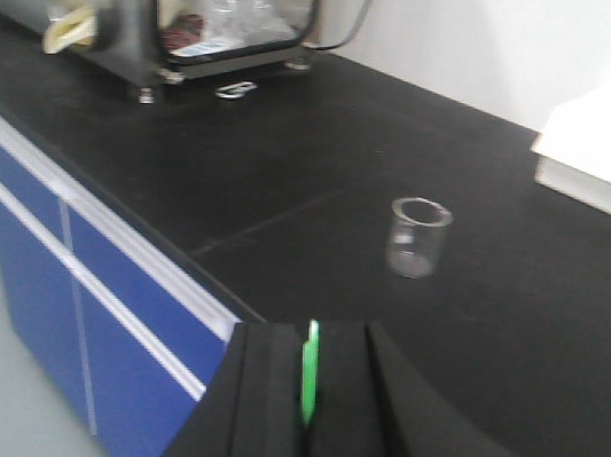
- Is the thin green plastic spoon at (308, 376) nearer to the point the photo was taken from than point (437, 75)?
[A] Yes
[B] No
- [A]
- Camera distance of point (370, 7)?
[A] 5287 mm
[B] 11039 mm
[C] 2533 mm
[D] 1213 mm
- [D]
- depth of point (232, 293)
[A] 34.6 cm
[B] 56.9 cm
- [B]
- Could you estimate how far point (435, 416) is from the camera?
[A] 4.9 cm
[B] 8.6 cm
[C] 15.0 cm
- [B]
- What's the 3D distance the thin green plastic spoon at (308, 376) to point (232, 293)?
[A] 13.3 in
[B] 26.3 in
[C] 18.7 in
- [C]
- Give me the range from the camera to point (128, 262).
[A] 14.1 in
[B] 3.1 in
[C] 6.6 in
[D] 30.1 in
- [D]
